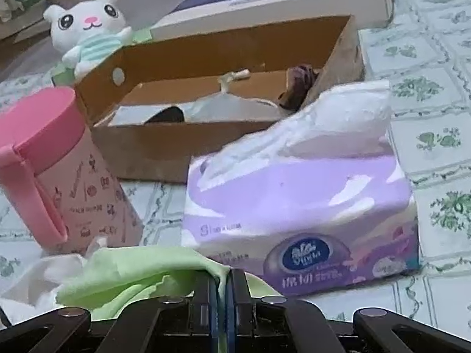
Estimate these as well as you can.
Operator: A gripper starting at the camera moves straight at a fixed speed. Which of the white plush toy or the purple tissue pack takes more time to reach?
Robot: The white plush toy.
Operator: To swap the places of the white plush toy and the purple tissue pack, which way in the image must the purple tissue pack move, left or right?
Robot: Left.
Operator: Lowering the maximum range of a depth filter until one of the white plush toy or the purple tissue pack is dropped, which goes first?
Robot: The white plush toy.
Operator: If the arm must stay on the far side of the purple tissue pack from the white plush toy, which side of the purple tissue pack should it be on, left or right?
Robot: Right.
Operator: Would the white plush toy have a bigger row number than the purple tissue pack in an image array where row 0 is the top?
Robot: No.
